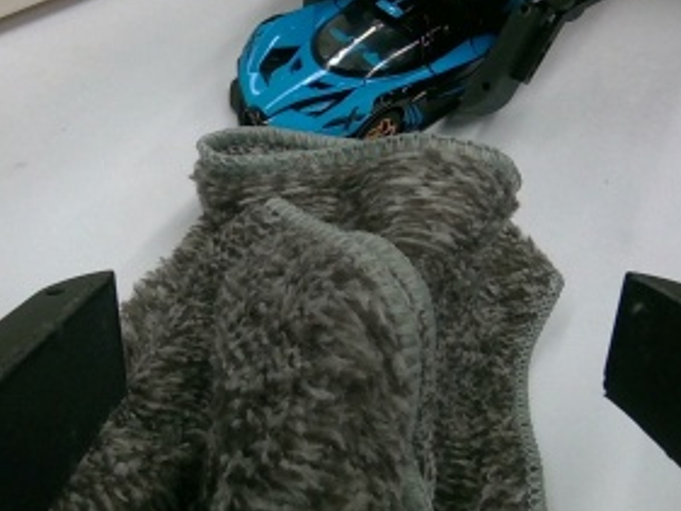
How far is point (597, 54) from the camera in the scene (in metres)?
0.249

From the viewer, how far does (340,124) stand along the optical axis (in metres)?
0.183

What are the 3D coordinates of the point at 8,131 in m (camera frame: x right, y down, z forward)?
(-0.127, -0.047, 0.194)

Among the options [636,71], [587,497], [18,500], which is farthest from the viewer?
[636,71]

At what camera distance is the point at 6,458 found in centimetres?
5.9

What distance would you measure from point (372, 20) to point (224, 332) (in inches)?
5.74

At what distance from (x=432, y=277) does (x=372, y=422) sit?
0.043 m

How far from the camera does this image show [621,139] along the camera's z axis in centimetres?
21.8

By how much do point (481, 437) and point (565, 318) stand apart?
0.174 ft

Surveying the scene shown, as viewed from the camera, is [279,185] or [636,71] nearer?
[279,185]

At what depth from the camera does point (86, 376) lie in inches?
3.03

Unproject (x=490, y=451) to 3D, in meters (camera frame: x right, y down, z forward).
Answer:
(0.038, 0.050, 0.136)

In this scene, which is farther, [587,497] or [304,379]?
[587,497]

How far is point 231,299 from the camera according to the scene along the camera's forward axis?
0.377 ft

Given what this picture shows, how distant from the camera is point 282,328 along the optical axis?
9.6 centimetres

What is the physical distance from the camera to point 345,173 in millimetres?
143

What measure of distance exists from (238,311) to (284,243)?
0.020 meters
